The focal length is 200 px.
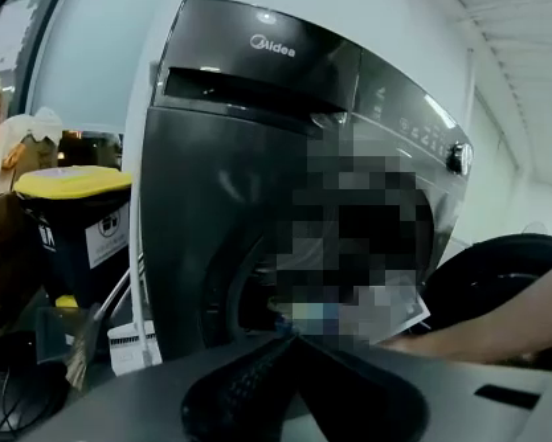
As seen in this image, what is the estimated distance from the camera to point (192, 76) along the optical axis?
0.165 m

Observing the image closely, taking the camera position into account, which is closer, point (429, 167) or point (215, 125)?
point (215, 125)

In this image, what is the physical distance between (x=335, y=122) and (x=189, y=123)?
150mm

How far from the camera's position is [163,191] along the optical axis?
18.9 cm

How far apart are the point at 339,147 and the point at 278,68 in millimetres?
104

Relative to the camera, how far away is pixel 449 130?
0.860 ft

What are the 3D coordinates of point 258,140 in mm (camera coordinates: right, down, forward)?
(-18, -79, 192)

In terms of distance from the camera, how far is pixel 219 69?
0.163 metres

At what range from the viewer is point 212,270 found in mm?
233

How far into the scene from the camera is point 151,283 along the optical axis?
22.1 cm

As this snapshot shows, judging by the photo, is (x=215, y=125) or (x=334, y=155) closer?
(x=215, y=125)

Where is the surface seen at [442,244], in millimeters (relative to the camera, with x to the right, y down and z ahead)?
(369, 48, 358)

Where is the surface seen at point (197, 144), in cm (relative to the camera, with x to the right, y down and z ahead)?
(-7.5, -7.3, 18.1)

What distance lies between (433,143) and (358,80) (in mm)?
169

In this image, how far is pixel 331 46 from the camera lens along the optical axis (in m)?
0.176

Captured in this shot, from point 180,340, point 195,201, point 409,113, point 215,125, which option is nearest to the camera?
point 215,125

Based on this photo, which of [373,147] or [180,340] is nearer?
[373,147]

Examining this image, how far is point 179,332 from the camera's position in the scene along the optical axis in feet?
0.831

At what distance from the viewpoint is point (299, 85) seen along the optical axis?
182 mm

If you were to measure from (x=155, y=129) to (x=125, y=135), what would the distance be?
816 millimetres

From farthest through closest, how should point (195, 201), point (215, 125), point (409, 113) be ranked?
point (409, 113) → point (195, 201) → point (215, 125)

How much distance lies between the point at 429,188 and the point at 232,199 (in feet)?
1.012

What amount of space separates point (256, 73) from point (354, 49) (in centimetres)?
12.1
